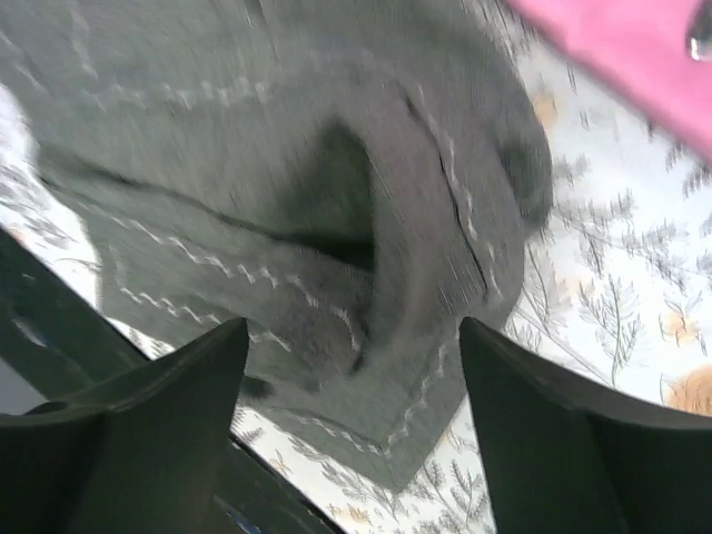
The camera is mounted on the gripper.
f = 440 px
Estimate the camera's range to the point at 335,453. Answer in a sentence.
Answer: Its depth is about 276 millimetres.
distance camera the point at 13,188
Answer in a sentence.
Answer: I'd say 278 millimetres.
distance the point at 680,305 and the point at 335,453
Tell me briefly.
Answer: Straight line: 203 millimetres.
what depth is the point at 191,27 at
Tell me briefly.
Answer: Roughly 200 millimetres.
